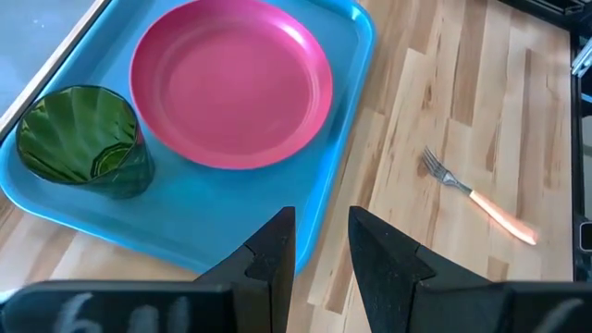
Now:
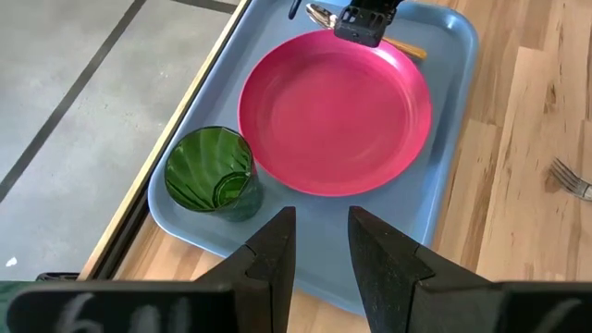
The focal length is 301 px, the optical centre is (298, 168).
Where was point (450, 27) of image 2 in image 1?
[353, 18]
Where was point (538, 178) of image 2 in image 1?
[413, 163]
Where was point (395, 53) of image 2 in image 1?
[304, 32]
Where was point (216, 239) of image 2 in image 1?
[95, 218]
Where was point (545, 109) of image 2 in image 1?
[422, 105]
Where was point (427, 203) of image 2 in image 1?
[322, 183]
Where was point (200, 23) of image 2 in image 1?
out of view
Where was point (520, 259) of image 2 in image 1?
hidden
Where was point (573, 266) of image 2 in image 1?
[430, 238]
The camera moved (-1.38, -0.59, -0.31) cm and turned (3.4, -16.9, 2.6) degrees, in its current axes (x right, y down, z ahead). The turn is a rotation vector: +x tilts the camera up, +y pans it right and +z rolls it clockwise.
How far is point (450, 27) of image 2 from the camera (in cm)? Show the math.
In image 1: (353, 18)
Lens distortion: small
Without the rotation = (353, 18) rotated by (-3.4, 16.9, -2.6) degrees = (442, 22)
Disparity in x = 442 − 450 = -8 px, too small to triangulate
Depth ≈ 45.6 cm
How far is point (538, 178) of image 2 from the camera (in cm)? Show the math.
In image 1: (413, 163)
Lens distortion: small
Without the rotation = (413, 163) rotated by (-3.4, 16.9, -2.6) degrees = (532, 173)
Disparity in x = 532 − 538 = -6 px, too small to triangulate
Depth ≈ 37.2 cm
